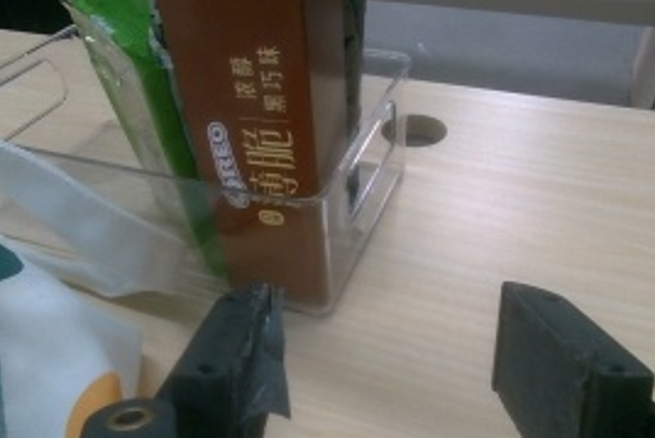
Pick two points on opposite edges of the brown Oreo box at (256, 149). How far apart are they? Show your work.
Physical size ≈ 6.5 cm
Opposite edges: (197, 151), (346, 146)
Size in the image = sqrt((346 - 197)^2 + (151 - 146)^2) = 149 px
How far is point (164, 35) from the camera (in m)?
0.192
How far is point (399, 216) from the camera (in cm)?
33.5
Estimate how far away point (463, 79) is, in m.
1.841
